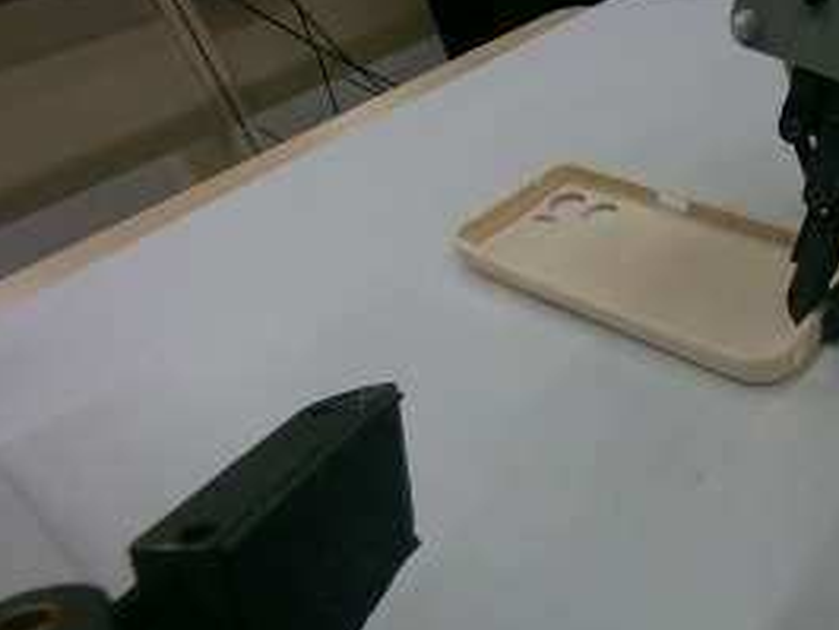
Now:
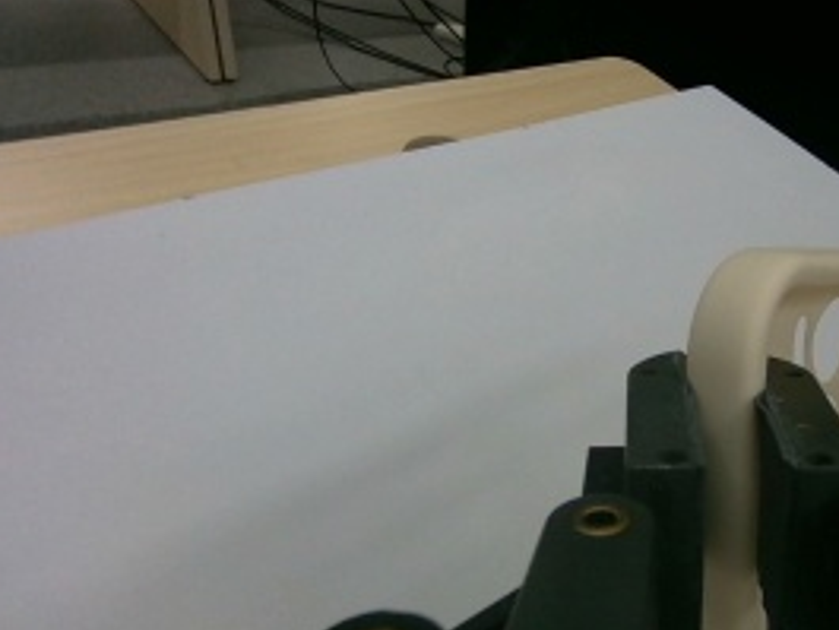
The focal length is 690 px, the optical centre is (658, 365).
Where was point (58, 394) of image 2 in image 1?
[192, 294]
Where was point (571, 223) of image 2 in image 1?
[538, 99]
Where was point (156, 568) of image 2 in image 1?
[279, 348]
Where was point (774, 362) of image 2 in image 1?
moved
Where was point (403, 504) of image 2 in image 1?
[444, 272]
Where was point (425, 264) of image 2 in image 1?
[428, 157]
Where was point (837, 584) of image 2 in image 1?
on the gripper
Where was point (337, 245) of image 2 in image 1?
[359, 170]
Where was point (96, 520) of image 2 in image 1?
[233, 339]
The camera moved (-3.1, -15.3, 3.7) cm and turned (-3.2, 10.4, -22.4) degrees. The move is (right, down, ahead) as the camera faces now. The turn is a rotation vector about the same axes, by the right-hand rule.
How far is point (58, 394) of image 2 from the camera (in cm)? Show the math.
Same point in image 1: (192, 294)
Lens distortion: small
Without the rotation = (192, 294) rotated by (3.2, -10.4, 22.4) degrees = (61, 12)
Disparity in y = 12 − 394 = -382 px
Pixels from centre = 12 − 365 = -353 px
Depth = (focal length × move down − pixels from centre × move ahead) ÷ disparity = (690 × (-15.3) − (-353) × 3.7) ÷ (-382) = (-10557 − (-1306.1)) ÷ (-382) = -9250.9 ÷ (-382) = 24.2 cm
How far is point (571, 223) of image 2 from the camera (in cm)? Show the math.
Same point in image 1: (538, 99)
Lens distortion: small
Without the rotation = (538, 99) rotated by (3.2, -10.4, 22.4) degrees = (530, -8)
Disparity in y = -8 − 223 = -231 px
Pixels from centre = -8 − 365 = -373 px
Depth = (focal length × move down − pixels from centre × move ahead) ÷ disparity = (690 × (-15.3) − (-373) × 3.7) ÷ (-231) = (-10557 − (-1380.1)) ÷ (-231) = -9176.9 ÷ (-231) = 39.7 cm
